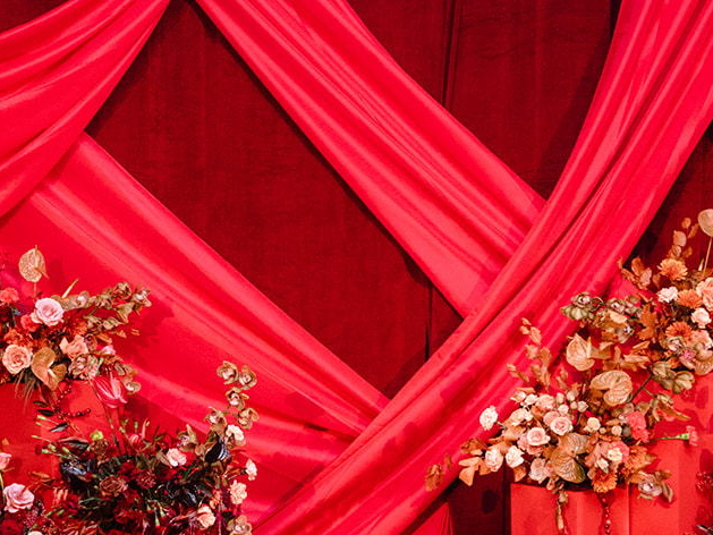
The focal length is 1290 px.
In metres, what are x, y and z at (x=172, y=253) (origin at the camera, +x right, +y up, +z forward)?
(-0.53, 0.04, 3.74)

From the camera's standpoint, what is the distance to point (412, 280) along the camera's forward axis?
3.83 metres

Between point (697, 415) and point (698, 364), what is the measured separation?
0.46 feet

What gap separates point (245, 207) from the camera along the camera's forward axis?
12.6 feet

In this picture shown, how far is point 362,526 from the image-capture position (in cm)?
373

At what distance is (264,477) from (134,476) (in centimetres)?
74

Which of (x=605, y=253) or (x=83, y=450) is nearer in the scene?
(x=83, y=450)

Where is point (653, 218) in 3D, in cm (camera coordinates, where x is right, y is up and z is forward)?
(88, 15, 383)

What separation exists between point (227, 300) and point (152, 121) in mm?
577

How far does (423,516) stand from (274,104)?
1291 mm

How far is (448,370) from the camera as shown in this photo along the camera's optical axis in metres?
3.71

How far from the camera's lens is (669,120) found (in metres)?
3.72

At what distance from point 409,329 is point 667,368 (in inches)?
35.2

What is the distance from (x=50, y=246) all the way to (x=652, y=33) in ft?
6.01

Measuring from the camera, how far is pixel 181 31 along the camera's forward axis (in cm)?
381

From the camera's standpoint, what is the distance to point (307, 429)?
3779 millimetres

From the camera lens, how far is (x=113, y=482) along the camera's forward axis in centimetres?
308

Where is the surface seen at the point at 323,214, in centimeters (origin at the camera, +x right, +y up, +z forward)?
(-10, 16, 383)

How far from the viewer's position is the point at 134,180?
12.4 ft

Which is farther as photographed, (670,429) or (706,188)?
(706,188)

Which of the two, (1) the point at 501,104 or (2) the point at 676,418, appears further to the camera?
(1) the point at 501,104
